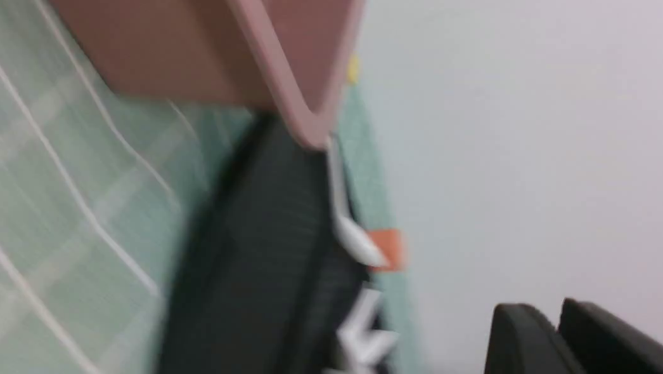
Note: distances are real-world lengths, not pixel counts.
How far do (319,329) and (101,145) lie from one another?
291 millimetres

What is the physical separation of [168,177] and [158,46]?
8.6cm

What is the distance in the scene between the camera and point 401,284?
798 millimetres

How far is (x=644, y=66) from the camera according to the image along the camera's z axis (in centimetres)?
58.2

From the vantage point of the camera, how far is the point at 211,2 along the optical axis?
186mm

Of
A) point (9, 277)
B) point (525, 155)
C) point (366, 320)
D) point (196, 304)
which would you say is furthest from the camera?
point (525, 155)

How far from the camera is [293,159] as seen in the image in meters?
0.46

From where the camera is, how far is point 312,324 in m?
0.46

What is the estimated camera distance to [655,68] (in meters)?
0.58

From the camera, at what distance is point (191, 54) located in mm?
207

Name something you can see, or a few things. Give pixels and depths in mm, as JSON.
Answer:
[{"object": "pink container", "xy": [202, 31], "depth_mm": 197}]

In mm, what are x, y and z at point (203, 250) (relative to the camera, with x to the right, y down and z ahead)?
(-69, 34, 308)

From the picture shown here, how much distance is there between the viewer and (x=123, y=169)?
0.814 feet

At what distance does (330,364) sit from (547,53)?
38.5 cm

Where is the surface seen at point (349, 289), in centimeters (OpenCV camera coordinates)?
(1.7, 9.7, 54.1)

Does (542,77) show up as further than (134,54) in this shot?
Yes

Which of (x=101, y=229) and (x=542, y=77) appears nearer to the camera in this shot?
(x=101, y=229)

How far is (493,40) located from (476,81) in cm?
4.7
